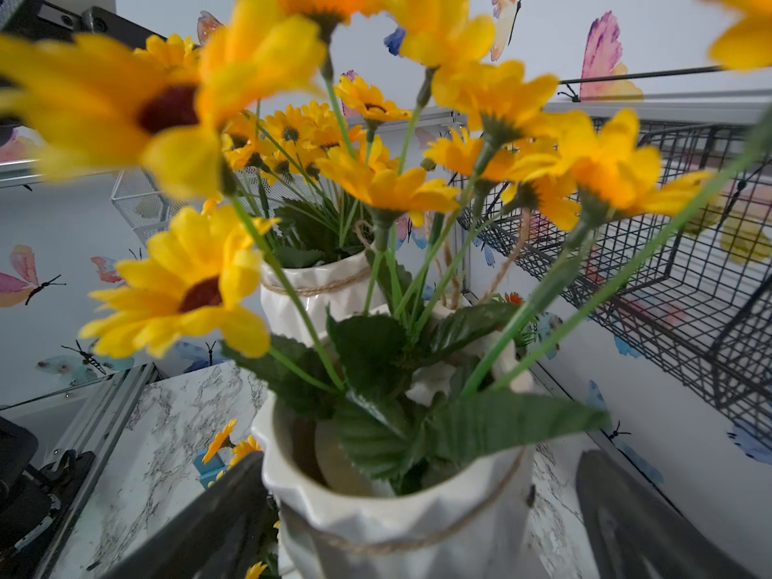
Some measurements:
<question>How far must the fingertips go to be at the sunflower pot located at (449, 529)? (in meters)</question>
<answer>Around 0.021 meters, I'd say.</answer>
